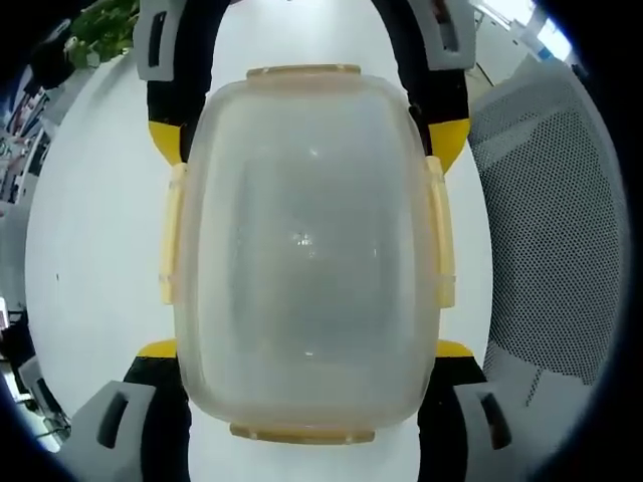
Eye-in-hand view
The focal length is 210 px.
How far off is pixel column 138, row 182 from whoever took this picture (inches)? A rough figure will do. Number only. 6
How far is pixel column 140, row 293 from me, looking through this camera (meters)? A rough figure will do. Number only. 0.14
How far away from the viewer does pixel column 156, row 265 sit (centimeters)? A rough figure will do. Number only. 15
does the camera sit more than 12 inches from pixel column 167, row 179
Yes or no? No.
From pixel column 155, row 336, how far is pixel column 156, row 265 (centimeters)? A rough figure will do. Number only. 7
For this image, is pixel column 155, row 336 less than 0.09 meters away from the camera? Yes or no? No.
